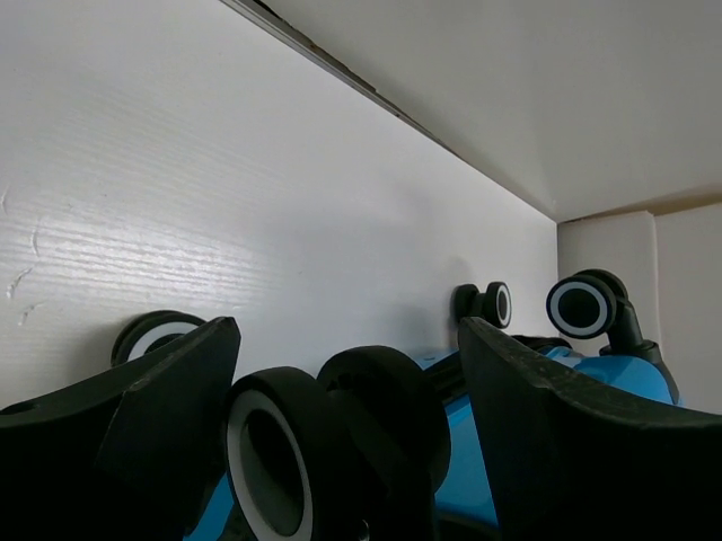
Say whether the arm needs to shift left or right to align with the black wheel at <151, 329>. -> left
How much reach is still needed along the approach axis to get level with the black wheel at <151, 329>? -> about 5 centimetres
